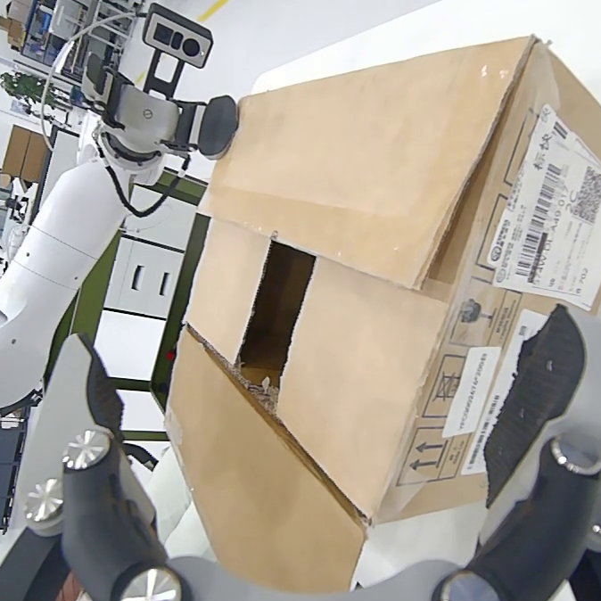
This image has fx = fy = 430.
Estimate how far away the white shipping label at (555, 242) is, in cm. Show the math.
True size ≈ 7.8 cm
Edge pixels: (537, 292), (589, 151)
Apparent size = √((589 − 537)² + (292 − 151)²) = 150 px
Depth = focal length × true size ÷ apparent size = 430 × 7.8 ÷ 150 = 22.4 cm
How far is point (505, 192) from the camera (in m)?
0.19
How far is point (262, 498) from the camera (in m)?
0.28
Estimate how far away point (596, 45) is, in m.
0.30
